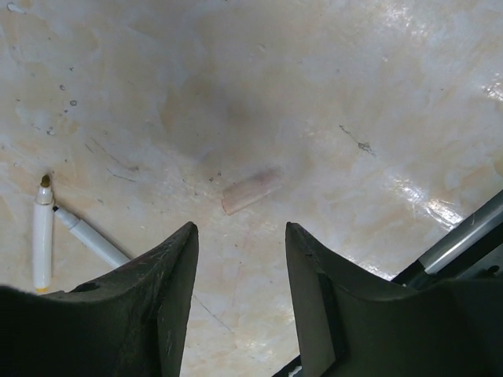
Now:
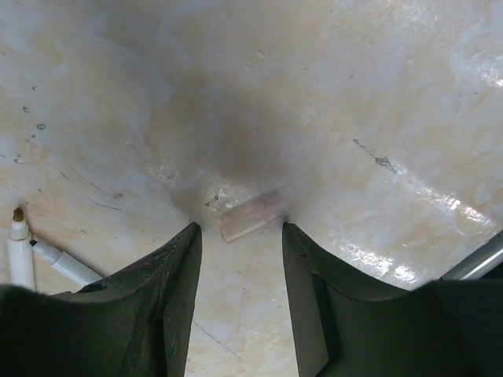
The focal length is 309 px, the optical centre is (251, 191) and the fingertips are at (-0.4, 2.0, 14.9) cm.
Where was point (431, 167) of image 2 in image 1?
[407, 153]
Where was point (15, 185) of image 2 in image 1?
[44, 155]
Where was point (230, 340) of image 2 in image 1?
[225, 314]
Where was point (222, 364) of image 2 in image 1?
[216, 340]
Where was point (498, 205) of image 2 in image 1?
[466, 191]
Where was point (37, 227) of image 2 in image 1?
[60, 195]
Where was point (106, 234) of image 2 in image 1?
[120, 204]
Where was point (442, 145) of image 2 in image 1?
[415, 134]
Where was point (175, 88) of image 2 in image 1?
[189, 75]
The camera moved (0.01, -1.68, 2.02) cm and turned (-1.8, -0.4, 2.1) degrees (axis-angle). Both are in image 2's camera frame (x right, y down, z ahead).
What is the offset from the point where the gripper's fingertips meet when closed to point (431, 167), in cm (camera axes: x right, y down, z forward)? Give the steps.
In image 1: (407, 153)
Lens distortion: small
Without the rotation = (407, 153) rotated by (1.8, 0.4, -2.1) degrees = (409, 137)
Shift in y = 137 - 167 = -30 px
Pixels from centre = 137 - 191 = -54 px
Depth = (focal length × move down - pixels from centre × move ahead) / shift = (309 × (-1.68) - (-54) × 2.02) / (-30) = (-519.12 - (-109.08)) / (-30) = -410.04 / (-30) = 13.7 cm
Right of the camera = (x - centre x) × depth / focal length = (431 - 251) × 13.7 / 309 = 8.0 cm
Down from the camera = (y - centre y) × depth / focal length = (167 - 191) × 13.7 / 309 = -1.1 cm
Offset = (right, down, depth) - fingertips = (8.0, -1.1, 13.7) - (-0.4, 2.0, 14.9) = (8.4, -3.1, -1.2) cm
Between the fingers? no
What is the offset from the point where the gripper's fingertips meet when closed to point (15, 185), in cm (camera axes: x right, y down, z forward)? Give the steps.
In image 1: (44, 155)
Lens distortion: small
Without the rotation = (44, 155) rotated by (1.8, 0.4, -2.1) degrees = (45, 153)
Shift in y = 153 - 185 = -32 px
Pixels from centre = 153 - 191 = -38 px
Depth = (focal length × move down - pixels from centre × move ahead) / shift = (309 × (-1.68) - (-38) × 2.02) / (-32) = (-519.12 - (-76.76)) / (-32) = -442.36 / (-32) = 13.8 cm
Right of the camera ≈ -10.7 cm
Down from the camera ≈ -0.2 cm
Offset = (right, down, depth) - fingertips = (-10.7, -0.2, 13.8) - (-0.4, 2.0, 14.9) = (-10.3, -2.2, -1.1) cm
Between the fingers? no
